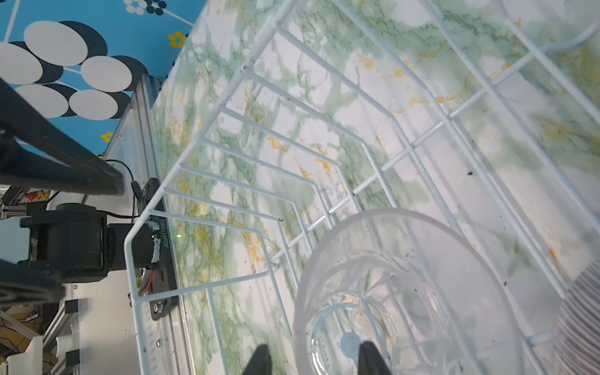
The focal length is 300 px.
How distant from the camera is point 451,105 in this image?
19.0cm

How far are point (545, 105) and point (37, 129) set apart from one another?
0.246m

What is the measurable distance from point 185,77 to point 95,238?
0.247m

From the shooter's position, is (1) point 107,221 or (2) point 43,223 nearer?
(2) point 43,223

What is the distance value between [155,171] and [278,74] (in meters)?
0.313

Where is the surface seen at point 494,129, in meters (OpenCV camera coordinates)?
(0.115, -0.032, 0.172)

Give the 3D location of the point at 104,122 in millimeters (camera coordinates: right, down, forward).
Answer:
(-412, -129, 657)

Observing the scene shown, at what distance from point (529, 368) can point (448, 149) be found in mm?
121

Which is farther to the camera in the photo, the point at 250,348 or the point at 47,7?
the point at 47,7

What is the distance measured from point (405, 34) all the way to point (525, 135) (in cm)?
11.0

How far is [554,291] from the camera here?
0.147 meters

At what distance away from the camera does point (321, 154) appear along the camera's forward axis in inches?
10.38

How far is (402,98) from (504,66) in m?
0.063

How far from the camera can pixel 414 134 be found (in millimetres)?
207

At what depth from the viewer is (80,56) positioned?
1.745ft

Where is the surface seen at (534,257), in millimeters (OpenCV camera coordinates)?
(125, 35, 154)

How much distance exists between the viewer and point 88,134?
66.8 centimetres

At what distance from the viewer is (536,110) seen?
158 mm

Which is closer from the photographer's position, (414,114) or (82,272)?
(414,114)

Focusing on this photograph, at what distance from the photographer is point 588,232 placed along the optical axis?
139mm

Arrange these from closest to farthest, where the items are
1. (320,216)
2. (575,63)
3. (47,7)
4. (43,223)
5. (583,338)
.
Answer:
(583,338) → (575,63) → (320,216) → (43,223) → (47,7)

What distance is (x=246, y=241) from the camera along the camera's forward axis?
0.329 meters

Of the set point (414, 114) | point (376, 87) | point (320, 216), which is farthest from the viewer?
point (320, 216)
